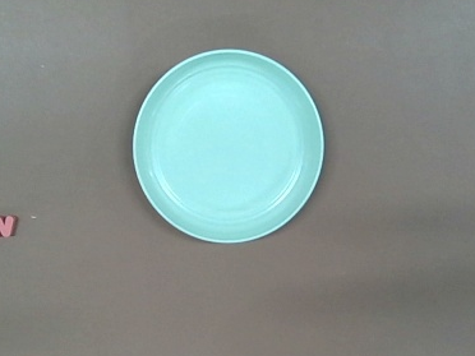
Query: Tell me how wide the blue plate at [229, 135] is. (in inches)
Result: 7.8 in.
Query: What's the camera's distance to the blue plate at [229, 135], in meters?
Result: 0.532 m.
